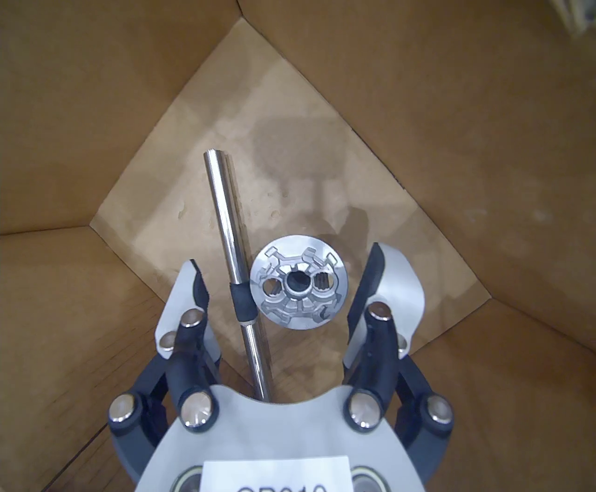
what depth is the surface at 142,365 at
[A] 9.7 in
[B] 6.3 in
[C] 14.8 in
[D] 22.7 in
B
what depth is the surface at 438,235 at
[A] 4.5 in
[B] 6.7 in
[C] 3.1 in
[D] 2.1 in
B
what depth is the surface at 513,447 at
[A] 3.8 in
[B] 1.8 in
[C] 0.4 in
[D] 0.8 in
A
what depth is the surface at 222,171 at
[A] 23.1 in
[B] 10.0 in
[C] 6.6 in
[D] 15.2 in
C
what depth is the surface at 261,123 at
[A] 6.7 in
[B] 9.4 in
A
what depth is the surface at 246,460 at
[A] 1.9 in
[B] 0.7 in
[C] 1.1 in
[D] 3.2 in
A
